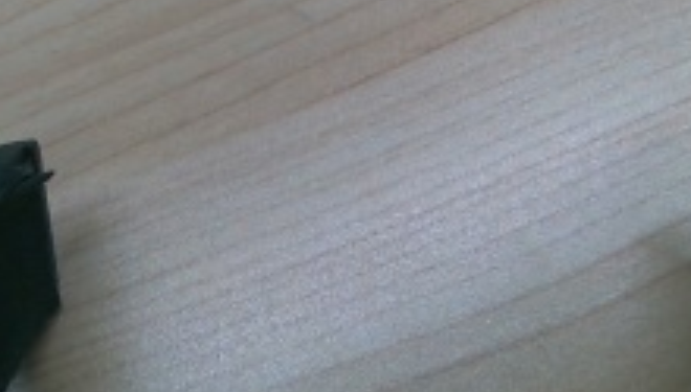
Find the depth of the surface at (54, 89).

10.9 cm

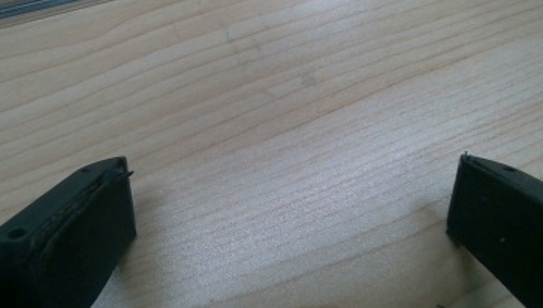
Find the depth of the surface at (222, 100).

11.7 cm

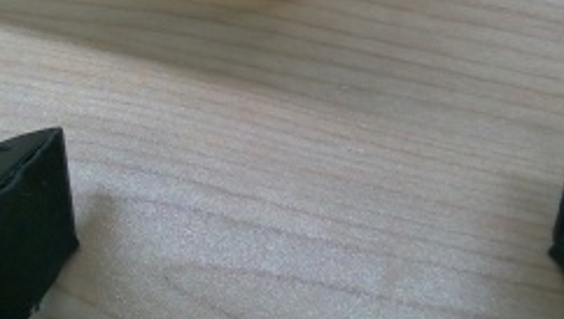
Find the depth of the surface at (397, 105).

10.9 cm

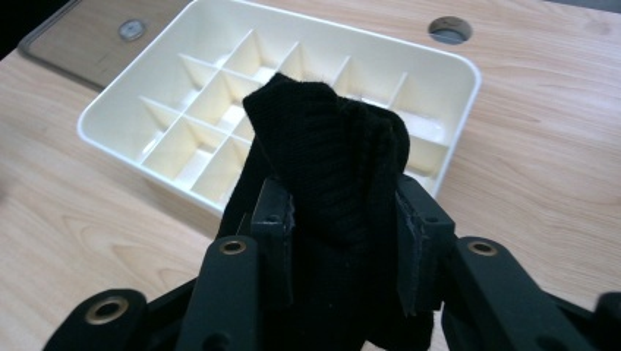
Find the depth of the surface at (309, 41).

31.8 cm

